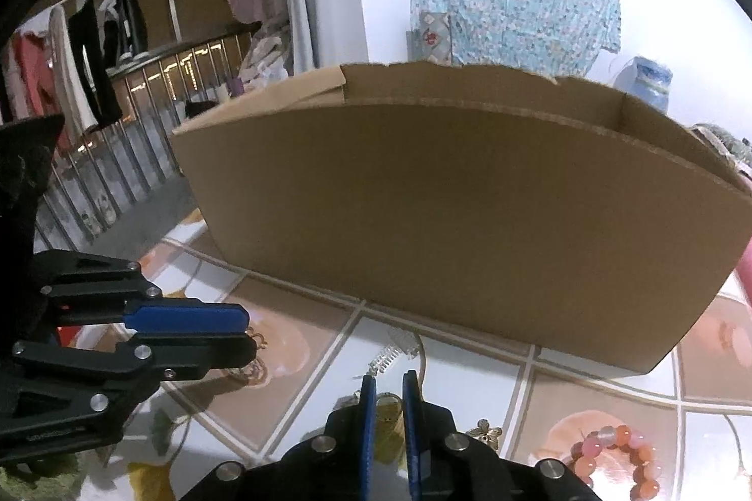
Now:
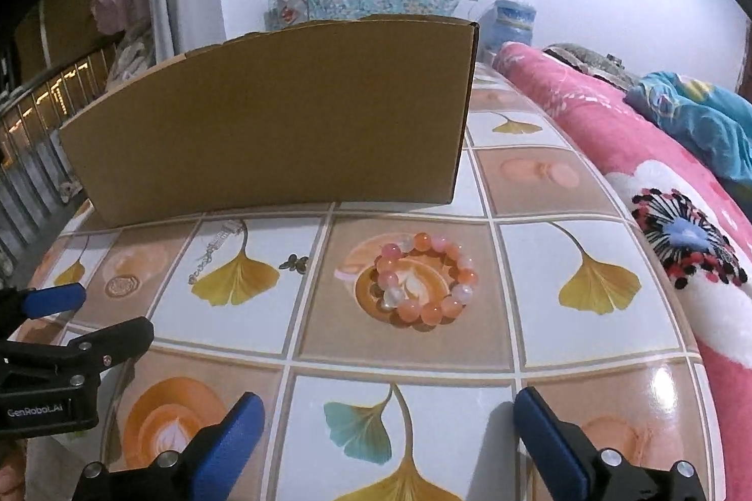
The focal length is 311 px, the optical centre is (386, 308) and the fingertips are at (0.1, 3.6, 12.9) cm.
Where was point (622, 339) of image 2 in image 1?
out of view
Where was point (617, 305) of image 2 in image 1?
out of view
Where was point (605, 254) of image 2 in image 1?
out of view
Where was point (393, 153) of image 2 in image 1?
[619, 321]
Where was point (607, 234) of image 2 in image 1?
out of view
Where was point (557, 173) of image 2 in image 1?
[737, 342]
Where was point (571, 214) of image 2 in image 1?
[741, 405]
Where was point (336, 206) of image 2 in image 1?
[535, 352]
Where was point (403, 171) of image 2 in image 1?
[623, 338]
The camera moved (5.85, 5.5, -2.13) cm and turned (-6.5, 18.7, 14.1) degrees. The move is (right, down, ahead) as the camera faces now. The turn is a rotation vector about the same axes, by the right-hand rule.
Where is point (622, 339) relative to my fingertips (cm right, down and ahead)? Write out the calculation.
Same point in image 1: out of view, so can't triangulate
Depth by eye ≈ 11.5 cm
Right of the camera ≈ 11.1 cm
Down from the camera ≈ 1.5 cm
From the fingertips = (right, down, depth) - fingertips = (11.1, 1.5, 11.5) - (0.1, 3.6, 12.9) = (11.0, -2.1, -1.4) cm
Would closing now pinch that exact spot? no
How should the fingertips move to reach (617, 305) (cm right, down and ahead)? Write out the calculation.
Same point in image 1: out of view, so can't triangulate
Depth by eye ≈ 12.4 cm
Right of the camera ≈ 11.5 cm
Down from the camera ≈ -0.1 cm
From the fingertips = (right, down, depth) - fingertips = (11.5, -0.1, 12.4) - (0.1, 3.6, 12.9) = (11.4, -3.7, -0.5) cm
Would closing now pinch that exact spot? no
